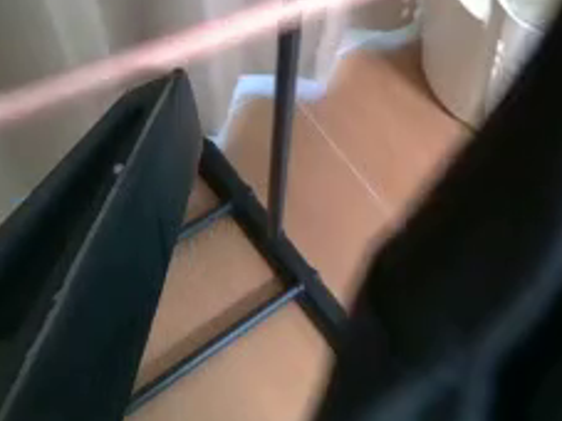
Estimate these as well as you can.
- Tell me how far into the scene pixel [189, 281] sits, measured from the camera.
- Its depth is about 1193 mm.
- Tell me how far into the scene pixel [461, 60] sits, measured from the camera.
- Its depth is about 1178 mm.
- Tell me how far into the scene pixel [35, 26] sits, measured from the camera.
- Its depth is about 818 mm.
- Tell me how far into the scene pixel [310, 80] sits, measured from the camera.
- Its depth is about 1294 mm.
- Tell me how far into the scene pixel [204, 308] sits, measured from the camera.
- Its depth is about 1166 mm.
